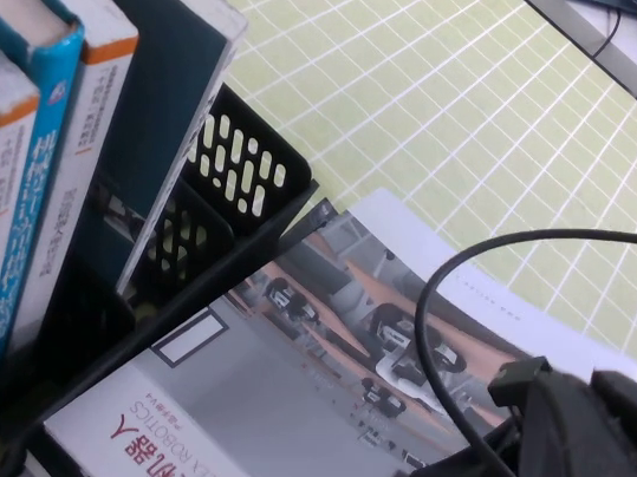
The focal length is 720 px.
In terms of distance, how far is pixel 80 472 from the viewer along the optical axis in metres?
0.340

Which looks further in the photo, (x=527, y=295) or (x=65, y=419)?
(x=527, y=295)

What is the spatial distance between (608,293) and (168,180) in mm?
500

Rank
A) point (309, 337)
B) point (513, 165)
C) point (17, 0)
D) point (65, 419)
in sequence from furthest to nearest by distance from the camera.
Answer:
point (513, 165) > point (309, 337) > point (65, 419) > point (17, 0)

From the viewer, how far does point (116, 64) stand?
204mm

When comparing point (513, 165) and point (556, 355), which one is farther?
point (513, 165)

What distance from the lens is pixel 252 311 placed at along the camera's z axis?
0.413 metres

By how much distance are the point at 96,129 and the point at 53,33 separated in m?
0.050

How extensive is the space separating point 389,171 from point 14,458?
1.267 ft

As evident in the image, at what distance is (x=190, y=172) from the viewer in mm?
493

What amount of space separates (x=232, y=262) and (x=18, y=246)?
169 mm

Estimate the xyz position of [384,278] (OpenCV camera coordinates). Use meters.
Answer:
(0.044, 0.026, 0.476)

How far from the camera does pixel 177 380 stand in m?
0.368

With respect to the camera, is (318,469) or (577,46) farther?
(577,46)

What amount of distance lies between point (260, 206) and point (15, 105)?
0.326 meters

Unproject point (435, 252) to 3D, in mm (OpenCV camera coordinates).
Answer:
(92, 11, 569)

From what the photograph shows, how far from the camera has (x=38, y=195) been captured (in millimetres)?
232

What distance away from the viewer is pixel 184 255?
44.5cm

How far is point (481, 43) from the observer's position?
2.657 feet

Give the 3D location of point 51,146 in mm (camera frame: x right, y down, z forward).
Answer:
(-79, -27, 212)

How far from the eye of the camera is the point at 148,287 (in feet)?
1.539

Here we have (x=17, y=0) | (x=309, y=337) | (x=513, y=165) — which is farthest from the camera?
(x=513, y=165)

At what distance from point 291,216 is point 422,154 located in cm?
25.1
